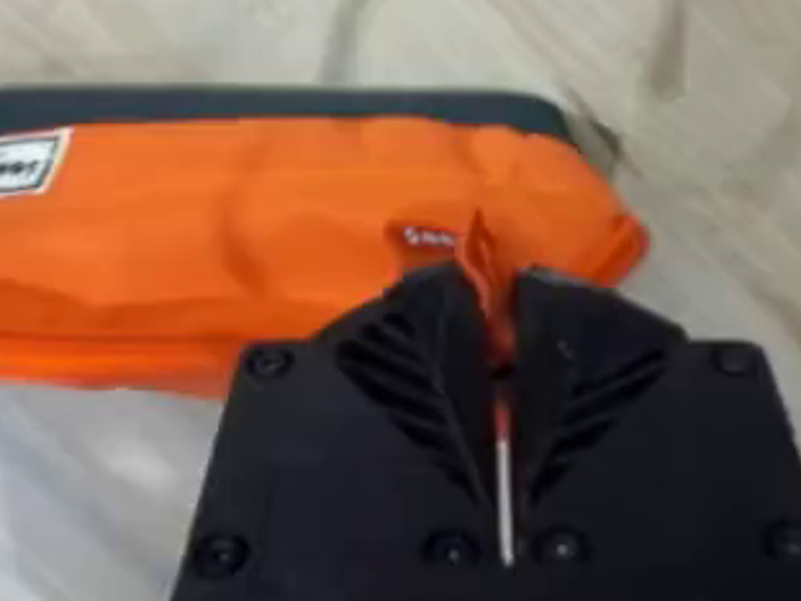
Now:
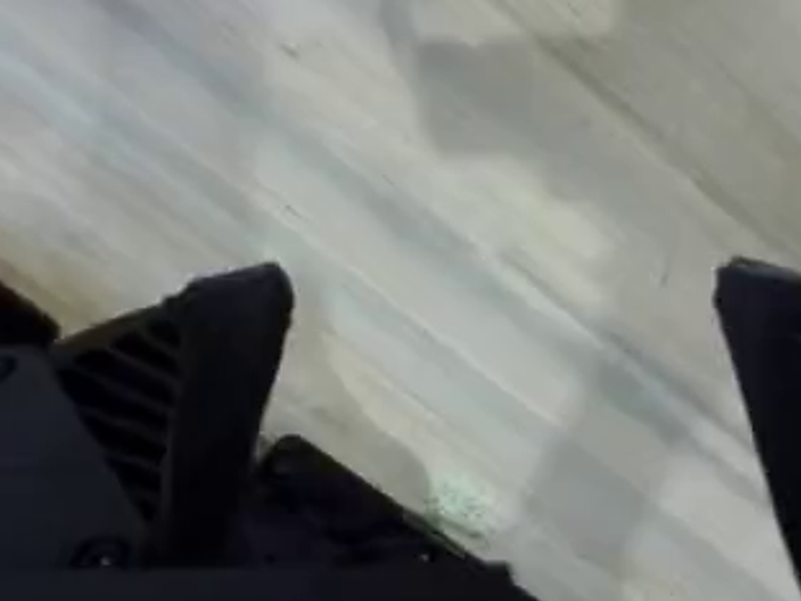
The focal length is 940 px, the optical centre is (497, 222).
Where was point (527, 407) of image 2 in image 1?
out of view
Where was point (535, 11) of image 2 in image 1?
hidden
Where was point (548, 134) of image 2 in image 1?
out of view
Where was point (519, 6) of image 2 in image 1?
hidden
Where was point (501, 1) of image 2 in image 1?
hidden
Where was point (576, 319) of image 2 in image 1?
out of view
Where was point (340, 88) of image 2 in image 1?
hidden
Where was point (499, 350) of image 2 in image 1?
out of view
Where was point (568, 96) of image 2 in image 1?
out of view
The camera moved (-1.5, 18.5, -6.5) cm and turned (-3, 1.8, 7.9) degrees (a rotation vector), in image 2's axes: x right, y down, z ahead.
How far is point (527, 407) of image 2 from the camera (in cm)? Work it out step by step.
Match in image 1: out of view, so can't triangulate
Depth ≈ 48.5 cm
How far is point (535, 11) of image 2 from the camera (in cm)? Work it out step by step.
Match in image 1: hidden, so can't triangulate
Depth ≈ 40.0 cm
